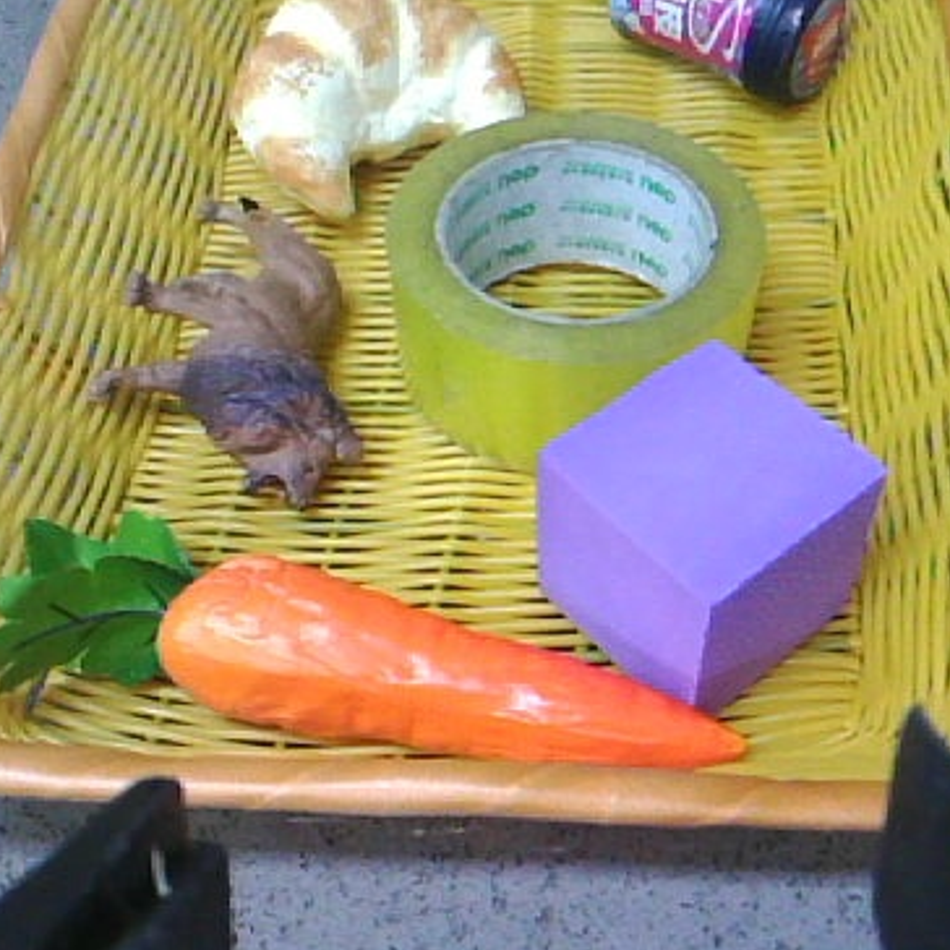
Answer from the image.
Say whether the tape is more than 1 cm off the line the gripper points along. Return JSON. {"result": true}
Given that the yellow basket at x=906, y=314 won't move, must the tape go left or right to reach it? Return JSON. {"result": "right"}
